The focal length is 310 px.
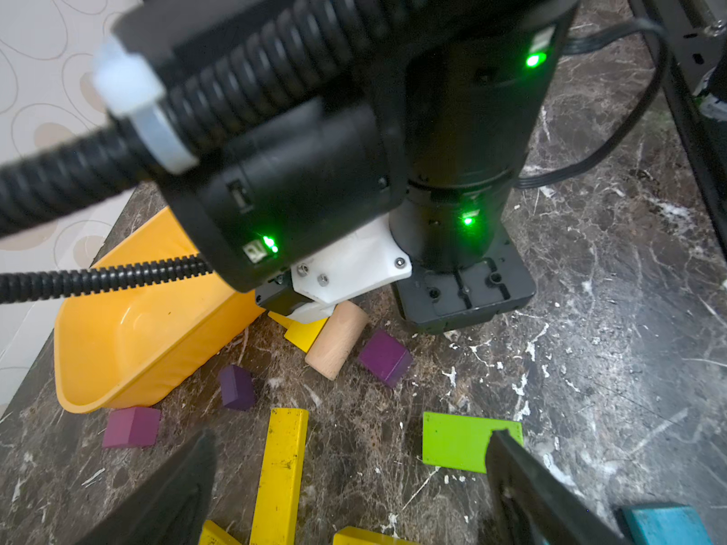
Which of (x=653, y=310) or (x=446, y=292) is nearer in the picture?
(x=446, y=292)

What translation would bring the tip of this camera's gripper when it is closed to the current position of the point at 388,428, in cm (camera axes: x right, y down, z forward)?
(2.3, 6.3, 14.4)

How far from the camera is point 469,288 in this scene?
15.8 centimetres

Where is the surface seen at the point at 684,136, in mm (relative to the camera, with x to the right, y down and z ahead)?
(284, -113, 282)

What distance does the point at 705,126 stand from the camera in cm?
27.2

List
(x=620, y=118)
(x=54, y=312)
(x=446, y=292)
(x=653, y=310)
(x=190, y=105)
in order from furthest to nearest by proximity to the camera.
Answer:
(x=54, y=312), (x=620, y=118), (x=653, y=310), (x=446, y=292), (x=190, y=105)

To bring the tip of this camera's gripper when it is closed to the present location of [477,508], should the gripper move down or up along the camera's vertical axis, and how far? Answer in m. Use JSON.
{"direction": "down", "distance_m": 0.095}

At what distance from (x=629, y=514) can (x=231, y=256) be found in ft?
0.82

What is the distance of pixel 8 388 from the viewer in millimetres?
390

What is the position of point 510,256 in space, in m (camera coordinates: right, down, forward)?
(0.076, -0.008, 0.162)

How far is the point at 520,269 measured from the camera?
0.522 ft

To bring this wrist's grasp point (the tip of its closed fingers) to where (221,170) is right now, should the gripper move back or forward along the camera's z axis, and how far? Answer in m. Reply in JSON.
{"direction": "back", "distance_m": 0.029}

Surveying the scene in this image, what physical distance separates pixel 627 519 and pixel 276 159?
0.26 meters

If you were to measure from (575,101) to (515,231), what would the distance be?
0.549ft

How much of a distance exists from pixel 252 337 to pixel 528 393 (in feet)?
0.81

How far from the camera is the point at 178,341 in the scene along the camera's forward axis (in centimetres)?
25.3

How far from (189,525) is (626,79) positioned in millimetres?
475

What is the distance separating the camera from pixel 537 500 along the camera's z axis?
7.2 cm

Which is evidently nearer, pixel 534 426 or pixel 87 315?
pixel 534 426

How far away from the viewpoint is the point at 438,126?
0.309ft

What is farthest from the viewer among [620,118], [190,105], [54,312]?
[54,312]

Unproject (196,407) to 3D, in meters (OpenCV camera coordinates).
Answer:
(-0.162, 0.123, 0.292)

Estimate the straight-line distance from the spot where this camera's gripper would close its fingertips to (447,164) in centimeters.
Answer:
9.1

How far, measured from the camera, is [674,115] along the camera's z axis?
29.3cm

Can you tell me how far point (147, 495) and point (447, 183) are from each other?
11.9cm

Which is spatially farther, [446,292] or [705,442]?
[705,442]

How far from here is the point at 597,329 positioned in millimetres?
234
